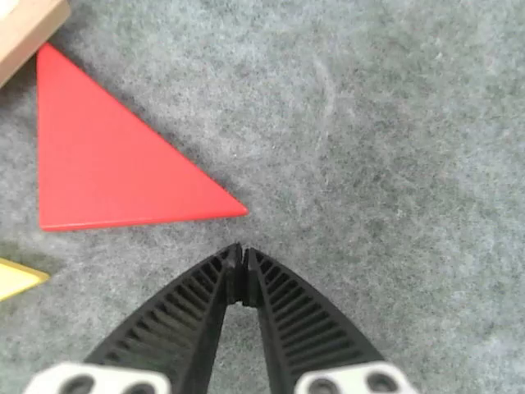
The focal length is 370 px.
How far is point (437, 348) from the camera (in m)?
0.143
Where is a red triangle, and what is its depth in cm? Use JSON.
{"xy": [98, 155], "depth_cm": 12.5}
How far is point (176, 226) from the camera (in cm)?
13.5
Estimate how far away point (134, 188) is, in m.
0.125
